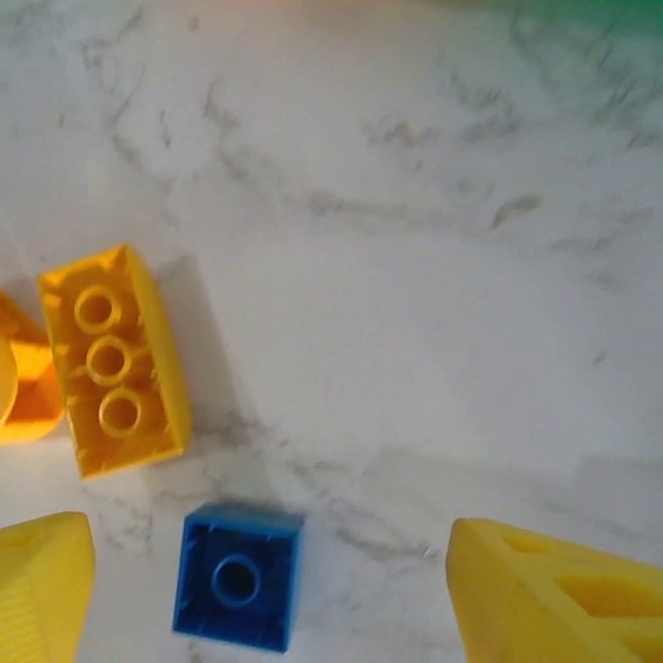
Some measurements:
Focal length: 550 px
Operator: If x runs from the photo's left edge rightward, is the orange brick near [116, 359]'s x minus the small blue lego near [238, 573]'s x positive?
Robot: no
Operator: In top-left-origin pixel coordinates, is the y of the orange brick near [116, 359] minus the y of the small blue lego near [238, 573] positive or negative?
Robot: negative
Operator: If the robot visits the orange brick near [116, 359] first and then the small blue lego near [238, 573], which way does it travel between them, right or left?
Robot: right
